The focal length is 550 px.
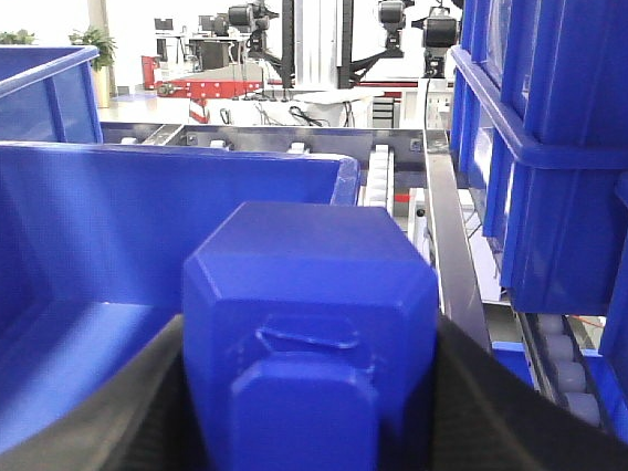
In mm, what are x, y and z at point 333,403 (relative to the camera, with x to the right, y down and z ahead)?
(3, 26, 85)

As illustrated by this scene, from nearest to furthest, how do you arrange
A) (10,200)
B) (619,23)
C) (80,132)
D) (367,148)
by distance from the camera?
1. (619,23)
2. (10,200)
3. (80,132)
4. (367,148)

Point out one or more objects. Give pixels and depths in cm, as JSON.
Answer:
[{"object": "blue block", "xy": [310, 289], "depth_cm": 8.8}, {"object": "tub", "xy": [62, 246], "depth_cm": 53.8}]

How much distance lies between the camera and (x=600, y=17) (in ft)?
1.343

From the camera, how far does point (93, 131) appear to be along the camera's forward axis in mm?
946

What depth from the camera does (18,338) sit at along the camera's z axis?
0.518m

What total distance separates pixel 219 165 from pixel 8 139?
0.417 metres

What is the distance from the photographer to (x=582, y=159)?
439 mm

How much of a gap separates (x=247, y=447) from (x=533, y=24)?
53.0 centimetres

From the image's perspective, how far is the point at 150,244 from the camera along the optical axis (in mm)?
523

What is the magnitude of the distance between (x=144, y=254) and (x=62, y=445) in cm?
47.8

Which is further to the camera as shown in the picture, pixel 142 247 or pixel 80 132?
pixel 80 132

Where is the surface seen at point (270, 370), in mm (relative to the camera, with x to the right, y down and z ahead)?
(-7, 21, 84)

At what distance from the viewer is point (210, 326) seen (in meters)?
0.086

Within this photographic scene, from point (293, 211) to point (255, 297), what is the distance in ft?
0.200

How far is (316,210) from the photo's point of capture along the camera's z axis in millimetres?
147

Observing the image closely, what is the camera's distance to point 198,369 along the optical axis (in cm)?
9.2

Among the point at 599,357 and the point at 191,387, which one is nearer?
the point at 191,387
